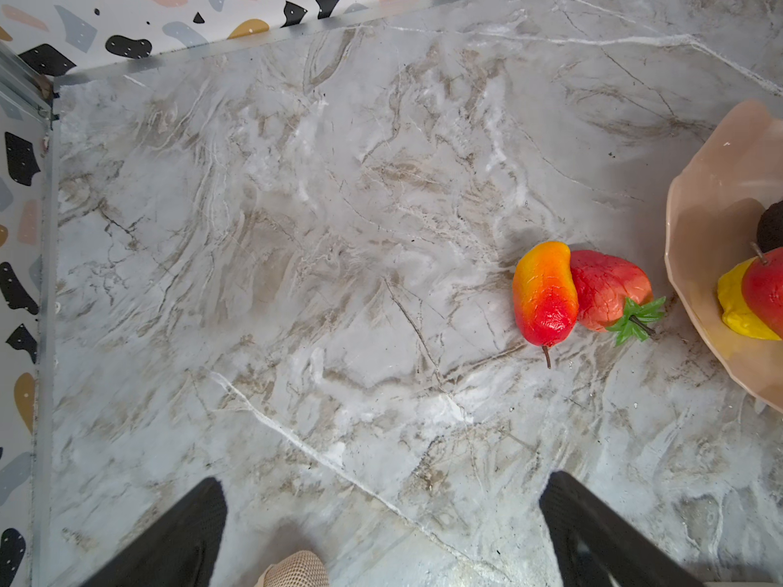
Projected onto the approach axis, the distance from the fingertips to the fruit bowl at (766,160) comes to 23 cm.
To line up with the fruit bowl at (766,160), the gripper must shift right.
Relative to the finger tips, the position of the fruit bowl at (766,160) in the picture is higher.
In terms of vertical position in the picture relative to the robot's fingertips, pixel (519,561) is further down.
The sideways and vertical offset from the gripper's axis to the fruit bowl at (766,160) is 32 cm right and 6 cm up.
